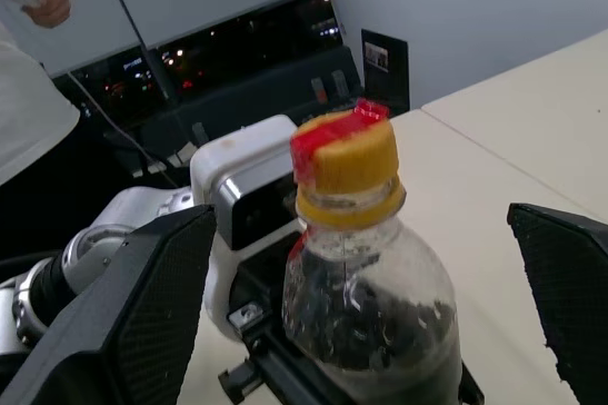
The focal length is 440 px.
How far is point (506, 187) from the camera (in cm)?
44.9
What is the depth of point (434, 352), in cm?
12.1
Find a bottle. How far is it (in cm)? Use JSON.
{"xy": [370, 300], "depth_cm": 11.6}
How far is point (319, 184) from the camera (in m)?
0.102
